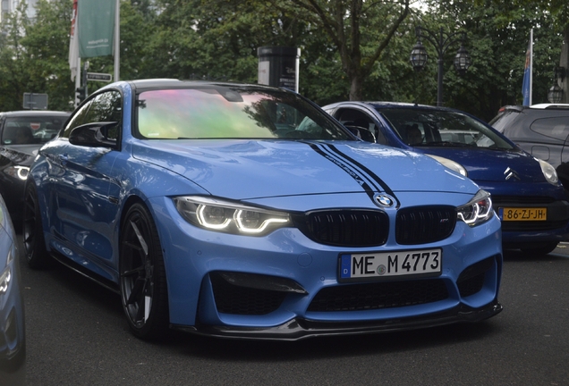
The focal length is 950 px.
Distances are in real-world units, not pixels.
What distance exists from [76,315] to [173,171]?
4.51ft

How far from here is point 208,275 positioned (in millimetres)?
4359

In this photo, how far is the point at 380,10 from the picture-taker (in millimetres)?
30391

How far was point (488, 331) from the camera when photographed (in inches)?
203

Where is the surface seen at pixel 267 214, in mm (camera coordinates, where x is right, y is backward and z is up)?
(-77, -4406, -101)

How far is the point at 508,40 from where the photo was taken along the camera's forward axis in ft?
157

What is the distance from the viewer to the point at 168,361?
4.47 meters

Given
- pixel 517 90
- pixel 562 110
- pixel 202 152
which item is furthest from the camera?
pixel 517 90

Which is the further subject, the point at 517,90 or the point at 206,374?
the point at 517,90

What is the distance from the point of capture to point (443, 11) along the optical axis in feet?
149

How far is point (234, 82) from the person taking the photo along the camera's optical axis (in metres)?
6.51

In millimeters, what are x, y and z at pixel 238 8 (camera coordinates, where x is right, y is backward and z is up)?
(-1326, -27406, 5317)

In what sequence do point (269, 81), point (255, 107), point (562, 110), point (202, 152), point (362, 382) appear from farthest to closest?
point (269, 81)
point (562, 110)
point (255, 107)
point (202, 152)
point (362, 382)

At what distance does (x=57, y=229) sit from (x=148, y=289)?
2142 millimetres

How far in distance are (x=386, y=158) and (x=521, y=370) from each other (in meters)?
1.45

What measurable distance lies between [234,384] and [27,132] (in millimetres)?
8520

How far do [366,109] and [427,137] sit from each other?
737 mm

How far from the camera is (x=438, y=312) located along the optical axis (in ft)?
15.4

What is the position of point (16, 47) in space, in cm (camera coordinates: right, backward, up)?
(-1733, -6159, 940)

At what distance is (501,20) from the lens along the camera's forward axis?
2578cm

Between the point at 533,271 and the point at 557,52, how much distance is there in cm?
3894

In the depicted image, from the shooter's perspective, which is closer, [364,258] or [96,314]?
[364,258]

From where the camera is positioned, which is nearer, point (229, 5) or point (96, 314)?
point (96, 314)
